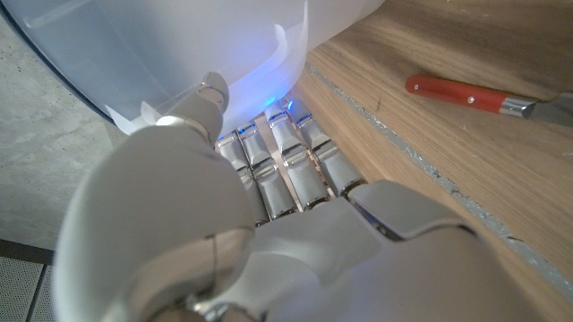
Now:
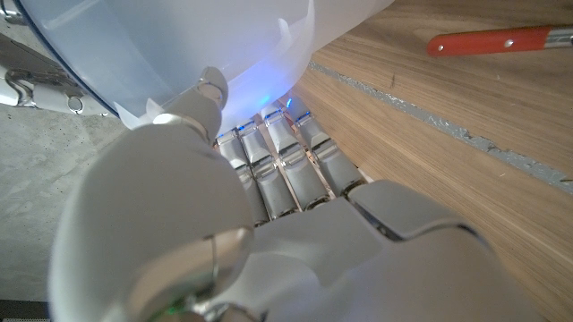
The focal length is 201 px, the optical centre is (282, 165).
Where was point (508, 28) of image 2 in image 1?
[474, 84]
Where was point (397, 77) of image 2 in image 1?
[382, 103]
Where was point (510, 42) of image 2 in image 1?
[472, 99]
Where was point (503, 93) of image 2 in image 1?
[467, 143]
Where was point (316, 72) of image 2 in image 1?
[315, 77]
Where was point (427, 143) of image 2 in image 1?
[403, 172]
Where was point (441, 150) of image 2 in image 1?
[414, 182]
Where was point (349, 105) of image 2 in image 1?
[341, 118]
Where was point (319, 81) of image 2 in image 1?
[317, 87]
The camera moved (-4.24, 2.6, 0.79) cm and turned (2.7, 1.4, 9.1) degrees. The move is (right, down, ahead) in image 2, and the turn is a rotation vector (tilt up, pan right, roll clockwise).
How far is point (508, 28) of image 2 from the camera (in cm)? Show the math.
Same point in image 1: (474, 84)
Lens distortion: small, but non-square pixels can throw off triangulation
Depth by eye: about 16.9 cm
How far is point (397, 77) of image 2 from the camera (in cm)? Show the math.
Same point in image 1: (382, 103)
Lens distortion: small, but non-square pixels can throw off triangulation
Depth by eye: about 28.7 cm
